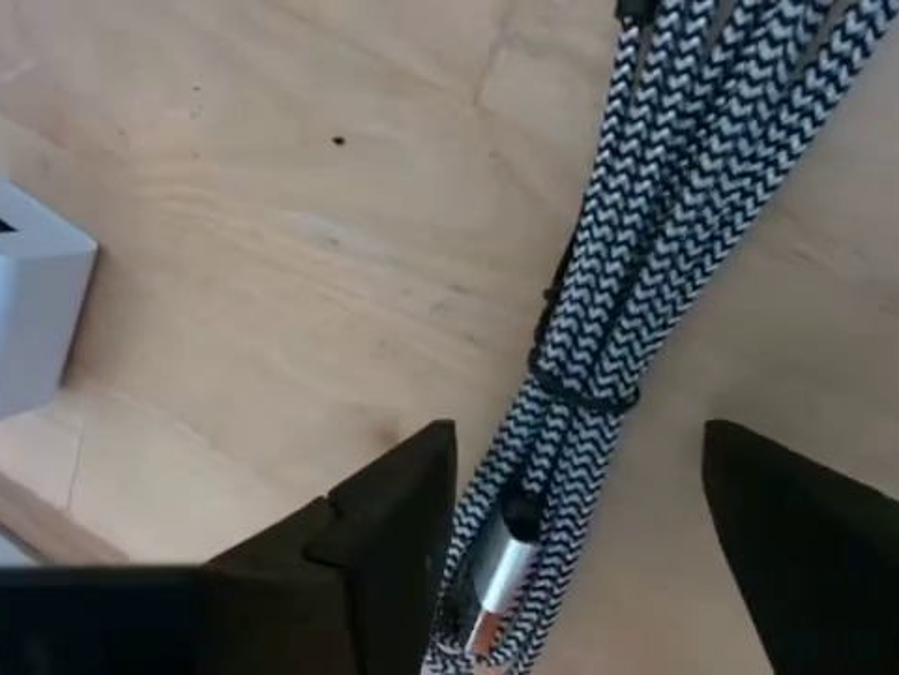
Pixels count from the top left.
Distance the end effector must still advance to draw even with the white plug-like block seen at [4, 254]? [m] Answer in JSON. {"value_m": 0.016}
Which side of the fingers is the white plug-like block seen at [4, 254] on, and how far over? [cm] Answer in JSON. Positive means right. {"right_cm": -10.7}
